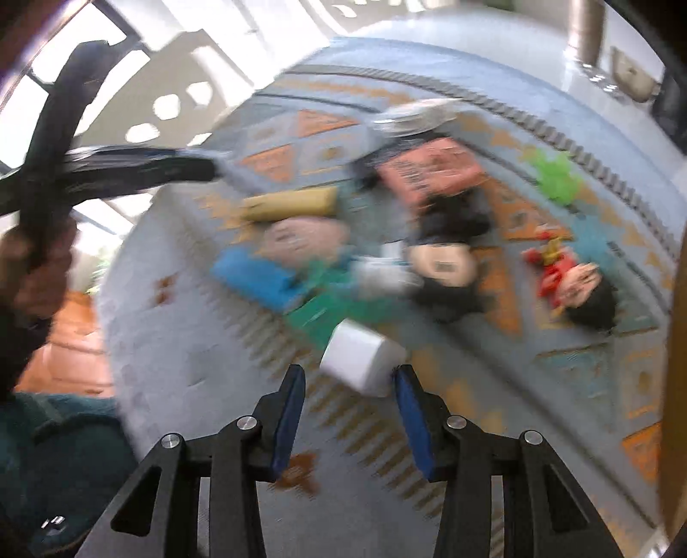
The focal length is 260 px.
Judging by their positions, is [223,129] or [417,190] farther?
[223,129]

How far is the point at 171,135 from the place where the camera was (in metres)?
0.308

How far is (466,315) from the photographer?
0.414ft

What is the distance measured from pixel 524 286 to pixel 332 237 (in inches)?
4.41

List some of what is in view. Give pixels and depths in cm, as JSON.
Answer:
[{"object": "yellow block", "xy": [287, 204], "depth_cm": 16.3}, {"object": "pink oval case", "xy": [300, 235], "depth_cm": 15.5}, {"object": "white charger plug", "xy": [362, 359], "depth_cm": 10.8}, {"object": "blue box", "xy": [254, 280], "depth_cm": 15.3}, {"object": "red doll", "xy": [572, 283], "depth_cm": 10.0}, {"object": "black-haired doll", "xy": [447, 267], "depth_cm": 11.2}]

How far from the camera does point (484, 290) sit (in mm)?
127

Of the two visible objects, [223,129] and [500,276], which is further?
[223,129]

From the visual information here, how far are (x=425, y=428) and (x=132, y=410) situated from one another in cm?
25.6

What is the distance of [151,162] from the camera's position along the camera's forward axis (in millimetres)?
102

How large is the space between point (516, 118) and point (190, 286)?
1.007 feet

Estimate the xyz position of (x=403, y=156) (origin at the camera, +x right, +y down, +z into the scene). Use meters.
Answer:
(0.035, -0.092, 0.143)

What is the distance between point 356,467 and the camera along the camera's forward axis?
120 mm

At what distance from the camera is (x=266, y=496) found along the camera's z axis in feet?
0.414

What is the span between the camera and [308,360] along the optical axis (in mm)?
143

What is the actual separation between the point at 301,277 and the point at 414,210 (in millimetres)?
72

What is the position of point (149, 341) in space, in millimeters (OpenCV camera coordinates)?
(-175, 32, 185)

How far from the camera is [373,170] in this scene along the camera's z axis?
0.151 metres

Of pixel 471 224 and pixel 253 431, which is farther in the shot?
pixel 471 224
